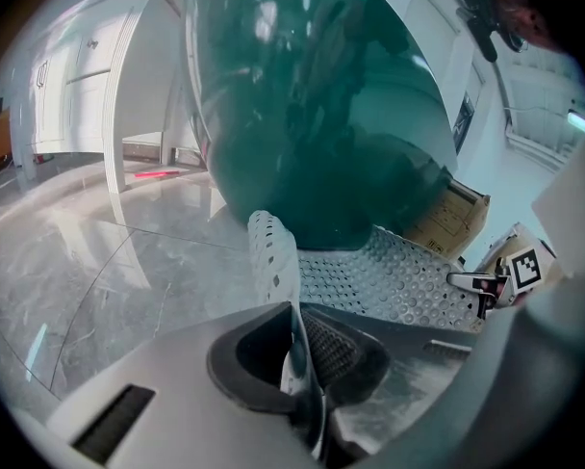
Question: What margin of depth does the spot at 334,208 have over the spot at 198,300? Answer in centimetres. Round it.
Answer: 12 cm.

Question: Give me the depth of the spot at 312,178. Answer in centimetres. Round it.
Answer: Depth: 29 cm.

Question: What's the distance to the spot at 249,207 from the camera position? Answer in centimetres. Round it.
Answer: Approximately 37 cm.

